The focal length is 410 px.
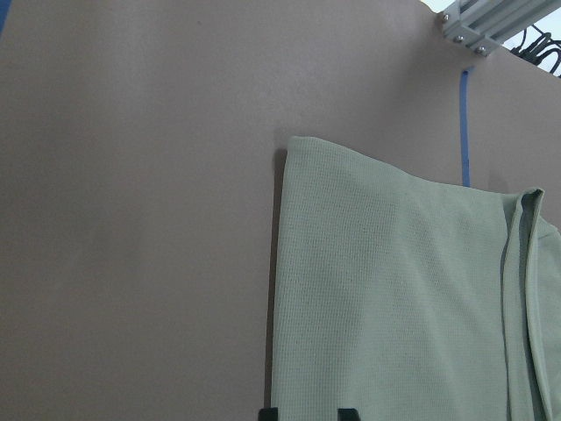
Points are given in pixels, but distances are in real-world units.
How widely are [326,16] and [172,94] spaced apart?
17.0cm

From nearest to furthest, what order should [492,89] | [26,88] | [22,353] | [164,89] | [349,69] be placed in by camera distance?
[22,353] → [26,88] → [164,89] → [349,69] → [492,89]

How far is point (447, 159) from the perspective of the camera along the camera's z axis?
0.40 m

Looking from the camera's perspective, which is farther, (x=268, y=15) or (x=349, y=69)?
(x=349, y=69)

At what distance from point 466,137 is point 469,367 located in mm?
222

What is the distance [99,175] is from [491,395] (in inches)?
14.15

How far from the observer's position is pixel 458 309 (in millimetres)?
357

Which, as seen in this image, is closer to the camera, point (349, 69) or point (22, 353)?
point (22, 353)

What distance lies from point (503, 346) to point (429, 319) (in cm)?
9.1

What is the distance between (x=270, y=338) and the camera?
279 mm

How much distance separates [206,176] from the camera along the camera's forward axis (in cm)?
28.4

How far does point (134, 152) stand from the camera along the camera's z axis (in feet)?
0.88

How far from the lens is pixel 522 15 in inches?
15.59

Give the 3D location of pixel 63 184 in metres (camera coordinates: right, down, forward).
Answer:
(-0.130, -0.017, 0.244)

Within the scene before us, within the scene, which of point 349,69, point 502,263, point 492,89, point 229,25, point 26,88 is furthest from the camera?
point 492,89

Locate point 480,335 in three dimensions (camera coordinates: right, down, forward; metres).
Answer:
(0.177, 0.109, 0.361)

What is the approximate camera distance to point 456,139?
408 millimetres

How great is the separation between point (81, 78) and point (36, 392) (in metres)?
0.19

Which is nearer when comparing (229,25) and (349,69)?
(229,25)

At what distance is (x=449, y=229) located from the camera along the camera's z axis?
14.70 inches

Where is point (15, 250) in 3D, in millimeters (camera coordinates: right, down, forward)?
(-148, 21, 226)

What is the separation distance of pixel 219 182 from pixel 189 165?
0.078ft

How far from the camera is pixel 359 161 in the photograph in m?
0.33
